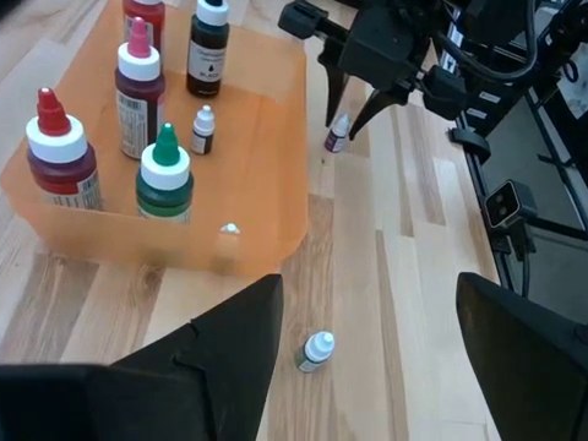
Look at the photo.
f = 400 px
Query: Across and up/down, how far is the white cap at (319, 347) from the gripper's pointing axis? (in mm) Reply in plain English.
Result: To center the white cap at (319, 347) on the tool axis, the gripper moves 23 mm to the left and 113 mm down.
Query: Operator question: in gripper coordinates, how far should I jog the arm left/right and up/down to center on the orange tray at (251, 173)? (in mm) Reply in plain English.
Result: To center the orange tray at (251, 173) on the tool axis, the gripper moves 94 mm to the left and 29 mm down.
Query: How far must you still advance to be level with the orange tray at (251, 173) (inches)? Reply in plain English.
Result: In the pointing direction, the distance still to close between the jaws and the orange tray at (251, 173) is 11.1 in.
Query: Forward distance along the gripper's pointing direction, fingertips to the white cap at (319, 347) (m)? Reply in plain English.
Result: Ignoring sideways offset, the white cap at (319, 347) is ahead of the fingertips along the tool axis by 0.126 m.
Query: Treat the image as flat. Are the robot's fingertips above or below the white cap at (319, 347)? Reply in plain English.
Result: The robot's fingertips appear above the white cap at (319, 347) in the image.
